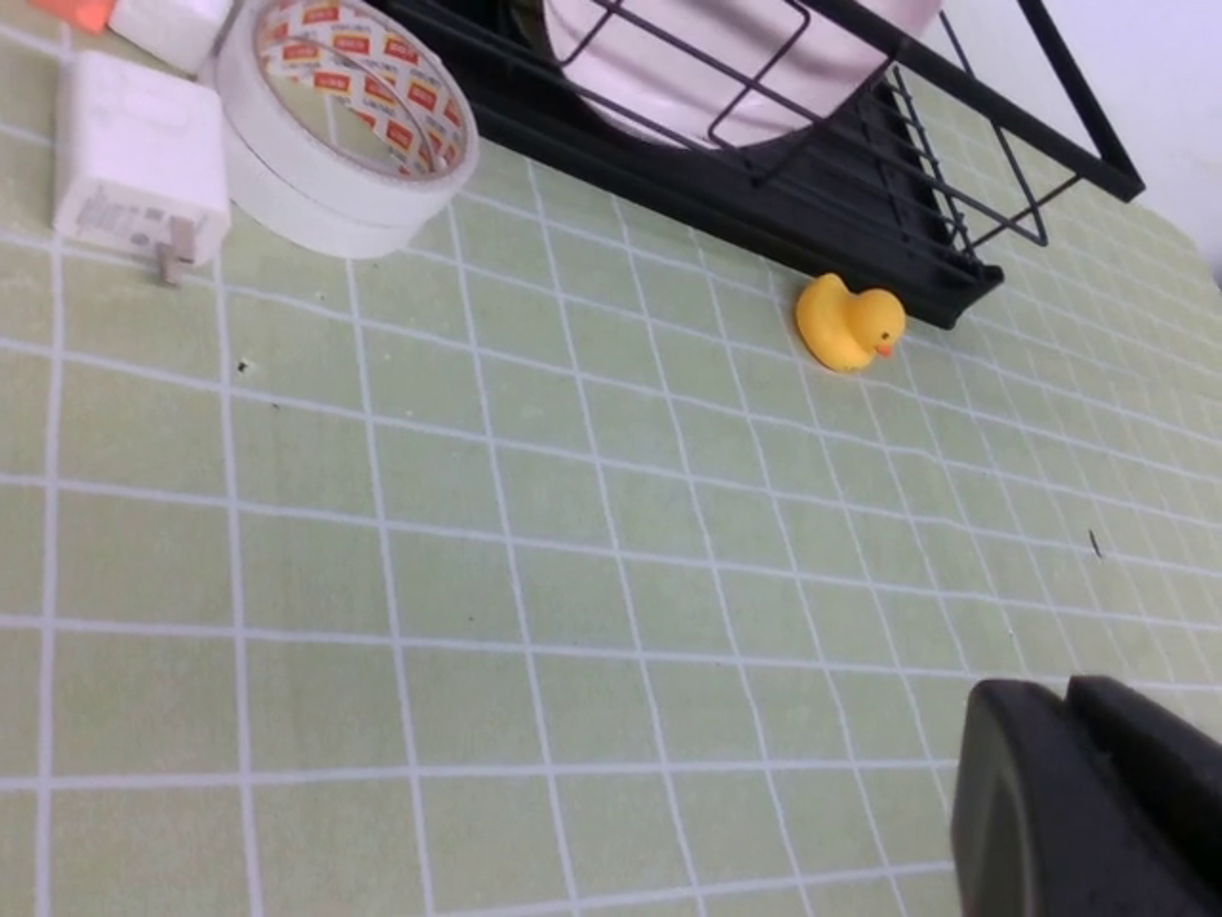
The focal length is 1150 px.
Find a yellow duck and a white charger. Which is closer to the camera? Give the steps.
Yellow duck: at (850, 329), depth ≈ 56.6 cm
White charger: at (142, 190), depth ≈ 33.5 cm
Depths: 33.5 < 56.6
Closer: white charger
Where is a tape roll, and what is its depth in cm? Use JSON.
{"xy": [337, 201], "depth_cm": 38.7}
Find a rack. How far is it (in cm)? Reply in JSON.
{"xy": [850, 195], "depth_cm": 64.3}
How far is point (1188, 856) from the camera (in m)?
0.09
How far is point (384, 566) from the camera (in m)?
0.35
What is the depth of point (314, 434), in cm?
36.1
